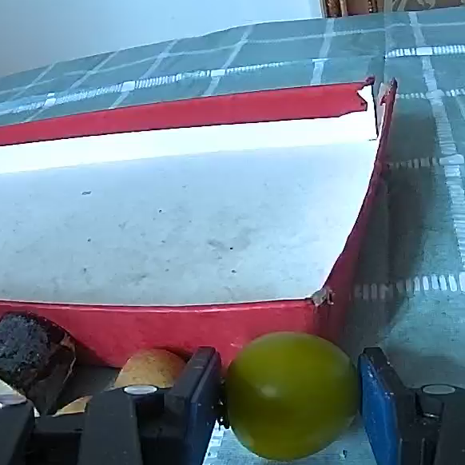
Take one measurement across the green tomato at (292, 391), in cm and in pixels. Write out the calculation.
Physical size ≈ 2.7 cm
Edge pixels: (292, 332), (292, 459)
Apparent size = 459 - 332 = 127 px
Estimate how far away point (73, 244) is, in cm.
29.0
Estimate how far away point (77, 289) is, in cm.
25.7
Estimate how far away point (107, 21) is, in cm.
88.8
